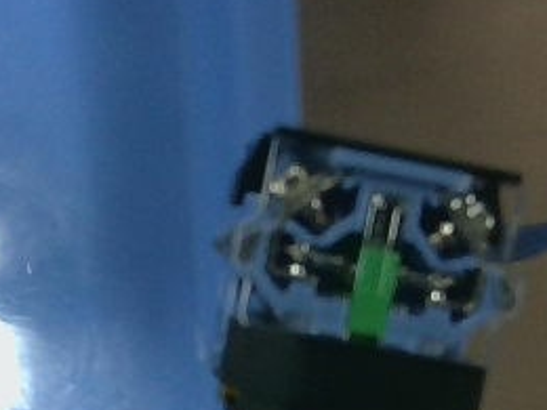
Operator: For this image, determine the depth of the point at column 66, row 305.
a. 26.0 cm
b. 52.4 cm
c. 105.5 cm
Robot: a
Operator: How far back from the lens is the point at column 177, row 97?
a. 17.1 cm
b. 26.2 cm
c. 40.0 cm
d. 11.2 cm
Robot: b
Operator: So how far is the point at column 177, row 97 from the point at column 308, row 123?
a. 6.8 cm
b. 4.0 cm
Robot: b
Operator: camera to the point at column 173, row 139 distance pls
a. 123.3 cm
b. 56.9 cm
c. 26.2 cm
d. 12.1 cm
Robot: c
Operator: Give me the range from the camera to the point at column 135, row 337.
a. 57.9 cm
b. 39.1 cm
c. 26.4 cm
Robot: c
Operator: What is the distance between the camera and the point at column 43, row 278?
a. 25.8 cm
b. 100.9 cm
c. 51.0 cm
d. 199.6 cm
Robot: a
